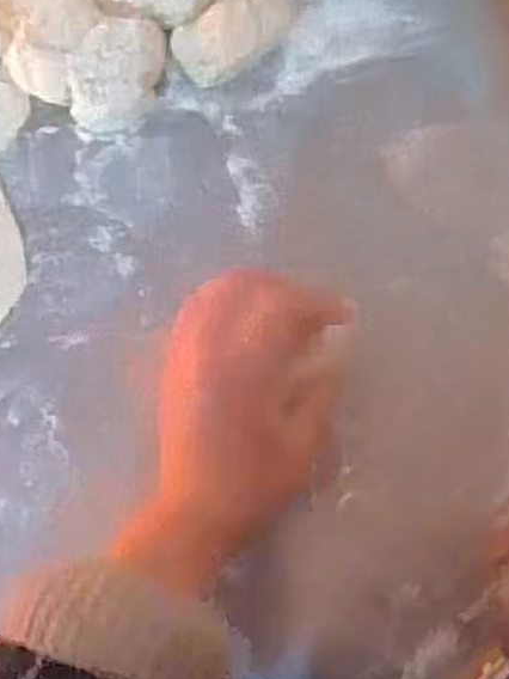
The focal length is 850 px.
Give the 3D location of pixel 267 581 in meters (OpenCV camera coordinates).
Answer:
(0.007, 0.135, 0.463)

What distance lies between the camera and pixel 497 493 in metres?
0.453

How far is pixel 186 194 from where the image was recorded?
1.663 feet

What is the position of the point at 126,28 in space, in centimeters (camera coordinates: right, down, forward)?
(-7.1, -16.9, 49.6)

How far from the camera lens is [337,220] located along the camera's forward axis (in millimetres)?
493

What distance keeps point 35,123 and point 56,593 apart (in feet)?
1.004

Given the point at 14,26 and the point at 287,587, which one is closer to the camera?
the point at 287,587

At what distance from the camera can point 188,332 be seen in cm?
37.2

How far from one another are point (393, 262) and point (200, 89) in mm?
150

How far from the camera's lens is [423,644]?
1.458 feet

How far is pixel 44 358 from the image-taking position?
504mm

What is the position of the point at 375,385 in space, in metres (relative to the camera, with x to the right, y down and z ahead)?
(0.066, 0.026, 0.465)

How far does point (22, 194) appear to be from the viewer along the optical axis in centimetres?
51.8

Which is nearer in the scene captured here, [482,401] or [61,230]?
[482,401]

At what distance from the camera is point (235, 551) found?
0.464 meters

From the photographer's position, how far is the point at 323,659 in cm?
45.1

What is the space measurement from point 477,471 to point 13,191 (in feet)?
1.029

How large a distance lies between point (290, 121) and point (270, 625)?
285 millimetres

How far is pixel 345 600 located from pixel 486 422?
0.406 feet

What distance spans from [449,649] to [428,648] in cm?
1.1
